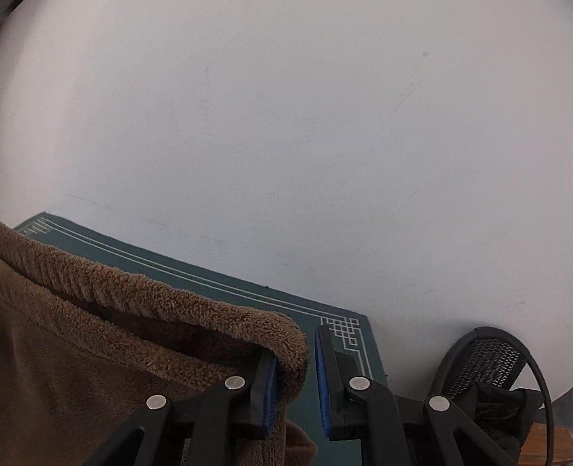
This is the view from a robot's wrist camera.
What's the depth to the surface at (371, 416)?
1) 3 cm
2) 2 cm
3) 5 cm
3
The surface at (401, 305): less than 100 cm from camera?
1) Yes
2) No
1
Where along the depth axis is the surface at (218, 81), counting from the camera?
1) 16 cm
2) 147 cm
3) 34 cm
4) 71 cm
3
